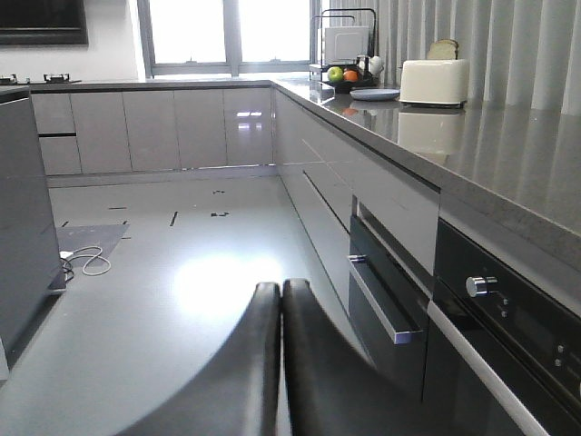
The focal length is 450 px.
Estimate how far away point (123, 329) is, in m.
1.781
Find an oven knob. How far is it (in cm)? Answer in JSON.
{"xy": [477, 285], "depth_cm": 70.9}
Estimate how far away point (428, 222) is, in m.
0.892
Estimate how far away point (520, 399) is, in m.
0.596
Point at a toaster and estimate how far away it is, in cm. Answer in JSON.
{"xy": [430, 82], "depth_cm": 156.4}
